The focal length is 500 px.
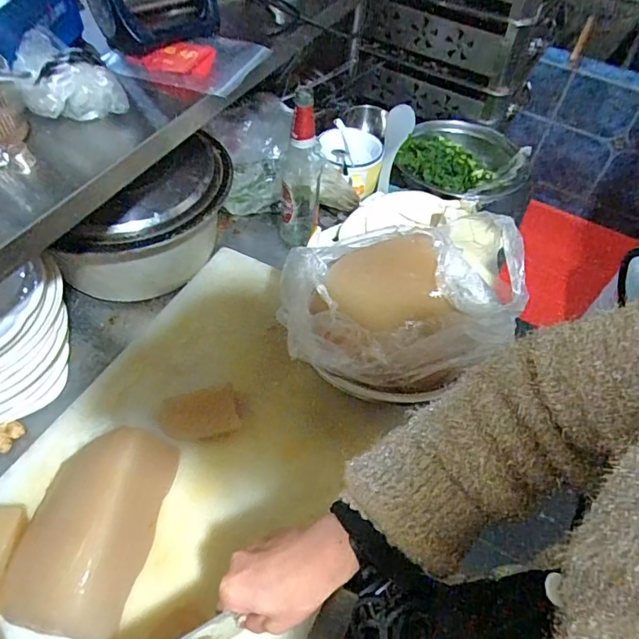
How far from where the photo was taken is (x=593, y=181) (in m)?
2.185

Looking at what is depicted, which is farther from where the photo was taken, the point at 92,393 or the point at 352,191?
the point at 352,191

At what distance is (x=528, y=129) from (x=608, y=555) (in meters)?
2.104

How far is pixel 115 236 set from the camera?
643 mm

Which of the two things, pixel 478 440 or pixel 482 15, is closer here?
pixel 478 440

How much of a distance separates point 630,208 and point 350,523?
2.410m

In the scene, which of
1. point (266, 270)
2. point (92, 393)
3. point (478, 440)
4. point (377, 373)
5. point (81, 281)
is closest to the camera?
point (478, 440)

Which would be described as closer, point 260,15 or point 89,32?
point 89,32

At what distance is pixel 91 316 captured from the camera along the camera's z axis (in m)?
0.749

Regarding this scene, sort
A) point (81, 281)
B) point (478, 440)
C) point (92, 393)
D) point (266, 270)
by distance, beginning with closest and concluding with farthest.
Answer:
point (478, 440) → point (92, 393) → point (81, 281) → point (266, 270)

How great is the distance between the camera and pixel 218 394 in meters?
0.647

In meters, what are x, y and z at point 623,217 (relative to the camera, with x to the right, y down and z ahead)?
(1.379, -0.464, 2.281)

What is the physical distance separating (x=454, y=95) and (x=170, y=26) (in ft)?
1.934

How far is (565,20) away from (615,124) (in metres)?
0.525

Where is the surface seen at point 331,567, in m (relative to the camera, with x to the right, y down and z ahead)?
(0.009, 0.188, 0.378)

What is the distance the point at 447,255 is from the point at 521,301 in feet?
0.423

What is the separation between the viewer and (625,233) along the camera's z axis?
2297mm

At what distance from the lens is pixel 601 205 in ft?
7.418

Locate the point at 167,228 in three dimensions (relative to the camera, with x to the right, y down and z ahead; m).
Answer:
(-0.208, -0.123, 0.671)

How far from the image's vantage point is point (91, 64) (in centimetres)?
50.9

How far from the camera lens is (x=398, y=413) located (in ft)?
2.000

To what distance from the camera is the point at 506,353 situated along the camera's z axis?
1.326 feet

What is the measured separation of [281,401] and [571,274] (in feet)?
5.967
